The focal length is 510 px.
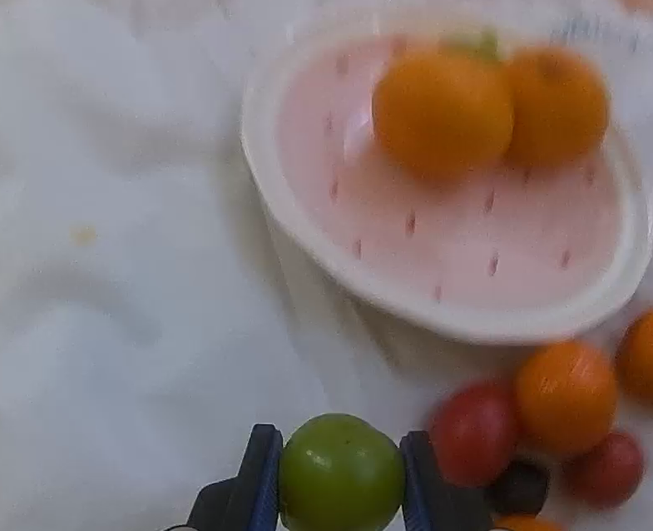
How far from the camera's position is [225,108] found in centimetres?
23.3

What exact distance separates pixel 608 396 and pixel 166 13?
29.5cm

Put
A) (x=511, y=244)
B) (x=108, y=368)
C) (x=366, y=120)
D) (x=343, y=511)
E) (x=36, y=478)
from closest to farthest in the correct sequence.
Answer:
(x=343, y=511)
(x=36, y=478)
(x=108, y=368)
(x=511, y=244)
(x=366, y=120)

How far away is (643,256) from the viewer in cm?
20.3

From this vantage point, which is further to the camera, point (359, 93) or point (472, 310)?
point (359, 93)

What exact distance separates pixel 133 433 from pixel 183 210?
3.64 inches

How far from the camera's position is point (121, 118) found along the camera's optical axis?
222 mm

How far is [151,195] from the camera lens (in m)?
0.210

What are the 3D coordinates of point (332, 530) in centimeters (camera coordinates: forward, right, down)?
(10.2, 0.1, 5.8)

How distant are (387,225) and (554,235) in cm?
8.2

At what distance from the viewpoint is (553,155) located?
230 millimetres

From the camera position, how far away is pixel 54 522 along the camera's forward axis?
142 millimetres

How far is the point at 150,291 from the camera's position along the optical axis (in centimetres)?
19.0

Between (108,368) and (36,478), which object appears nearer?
(36,478)

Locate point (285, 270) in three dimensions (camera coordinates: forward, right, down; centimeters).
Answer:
(20.0, -1.6, 0.2)

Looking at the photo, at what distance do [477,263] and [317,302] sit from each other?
0.075 metres

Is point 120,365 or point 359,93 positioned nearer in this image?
point 120,365

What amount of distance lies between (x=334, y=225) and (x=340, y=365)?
0.060 metres

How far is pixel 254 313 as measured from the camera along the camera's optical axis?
19.1cm

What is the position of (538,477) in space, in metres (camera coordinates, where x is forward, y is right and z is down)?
(0.165, 0.078, 0.077)

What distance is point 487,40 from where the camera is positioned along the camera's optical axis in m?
0.263

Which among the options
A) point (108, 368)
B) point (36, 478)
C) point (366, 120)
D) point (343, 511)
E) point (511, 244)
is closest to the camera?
point (343, 511)

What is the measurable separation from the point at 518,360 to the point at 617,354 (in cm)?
4.9
